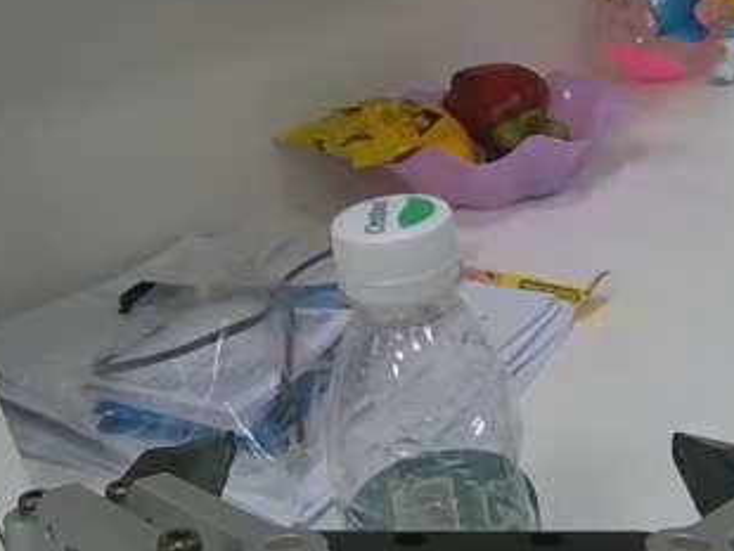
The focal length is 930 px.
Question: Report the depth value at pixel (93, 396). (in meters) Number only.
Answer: 0.475

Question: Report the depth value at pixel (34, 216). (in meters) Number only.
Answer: 0.628

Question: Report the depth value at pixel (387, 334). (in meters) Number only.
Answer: 0.241

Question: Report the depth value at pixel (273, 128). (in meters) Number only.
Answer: 0.732

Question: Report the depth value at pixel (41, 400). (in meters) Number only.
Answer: 0.495

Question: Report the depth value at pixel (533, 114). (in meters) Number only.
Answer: 0.670

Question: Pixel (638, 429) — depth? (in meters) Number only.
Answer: 0.423

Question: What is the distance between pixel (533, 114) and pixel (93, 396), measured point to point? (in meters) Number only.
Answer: 0.371

